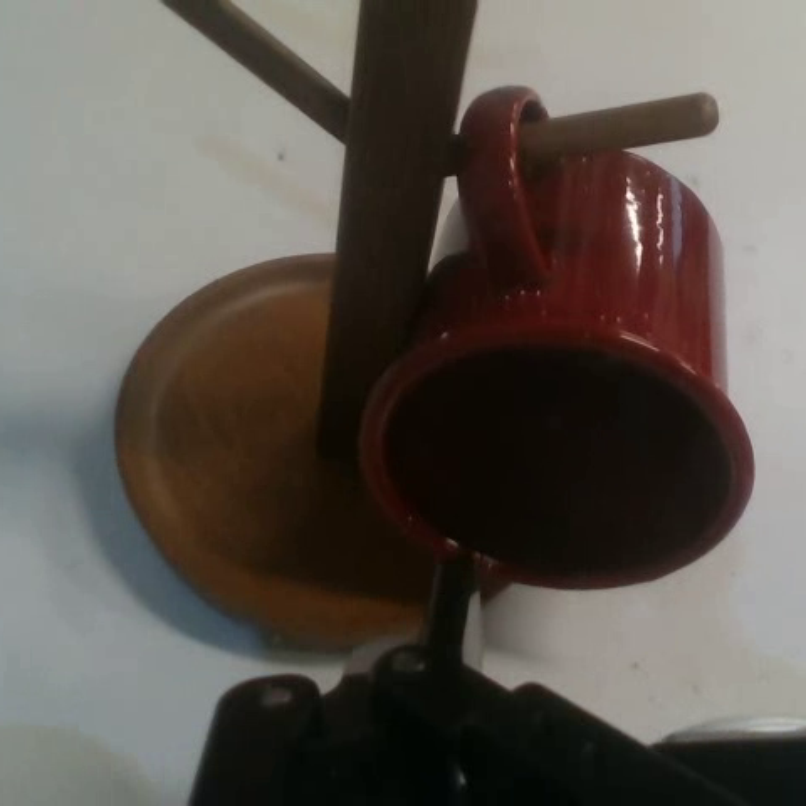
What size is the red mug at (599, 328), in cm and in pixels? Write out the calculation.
Physical size ≈ 12.1 cm
Endpoints: (514, 578), (655, 164)
Size in pixels = √((655 − 514)² + (578 − 164)²) = 437 px
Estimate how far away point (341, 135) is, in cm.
24.2
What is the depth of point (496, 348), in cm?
23.3
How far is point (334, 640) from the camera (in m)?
0.30
